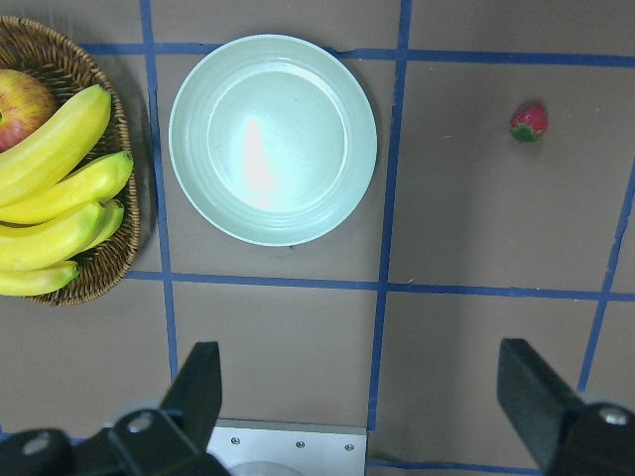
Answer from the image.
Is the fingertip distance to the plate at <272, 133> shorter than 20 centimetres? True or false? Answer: false
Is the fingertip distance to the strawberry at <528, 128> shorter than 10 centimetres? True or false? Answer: false
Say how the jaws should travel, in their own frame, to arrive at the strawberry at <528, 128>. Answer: right: 16.5 centimetres, then up: 8.1 centimetres, then forward: 28.5 centimetres
